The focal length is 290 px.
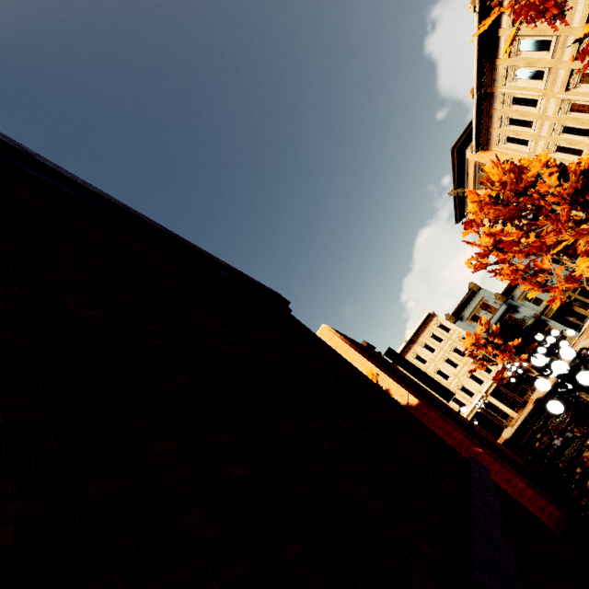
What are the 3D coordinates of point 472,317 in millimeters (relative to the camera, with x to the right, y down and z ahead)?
(21844, 2879, 36125)

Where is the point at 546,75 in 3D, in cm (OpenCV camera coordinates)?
(1333, -1163, 1560)

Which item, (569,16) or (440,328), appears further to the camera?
(440,328)

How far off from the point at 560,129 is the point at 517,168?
448 centimetres

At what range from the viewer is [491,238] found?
79.3 ft

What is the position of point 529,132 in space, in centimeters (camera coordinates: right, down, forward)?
(1526, -1054, 1911)

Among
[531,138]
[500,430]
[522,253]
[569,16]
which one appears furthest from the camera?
[500,430]

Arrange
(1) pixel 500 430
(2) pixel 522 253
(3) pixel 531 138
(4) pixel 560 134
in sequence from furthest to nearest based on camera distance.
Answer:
1. (1) pixel 500 430
2. (2) pixel 522 253
3. (3) pixel 531 138
4. (4) pixel 560 134

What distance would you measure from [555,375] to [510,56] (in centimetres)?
1876

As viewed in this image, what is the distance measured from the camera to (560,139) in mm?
18109

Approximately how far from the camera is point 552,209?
15945mm

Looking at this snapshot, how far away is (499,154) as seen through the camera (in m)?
21.8

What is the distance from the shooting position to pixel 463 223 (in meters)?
16.1

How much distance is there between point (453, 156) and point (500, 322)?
2089 centimetres

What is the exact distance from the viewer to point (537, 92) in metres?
16.5

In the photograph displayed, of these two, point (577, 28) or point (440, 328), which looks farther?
point (440, 328)

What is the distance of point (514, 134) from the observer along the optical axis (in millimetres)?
19719

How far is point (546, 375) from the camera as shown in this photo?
582 cm

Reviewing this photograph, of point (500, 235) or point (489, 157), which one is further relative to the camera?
point (500, 235)

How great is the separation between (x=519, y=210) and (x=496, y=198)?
49.3 inches

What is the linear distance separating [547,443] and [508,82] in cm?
2089

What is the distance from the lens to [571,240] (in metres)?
15.1

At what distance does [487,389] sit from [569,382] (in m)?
33.4
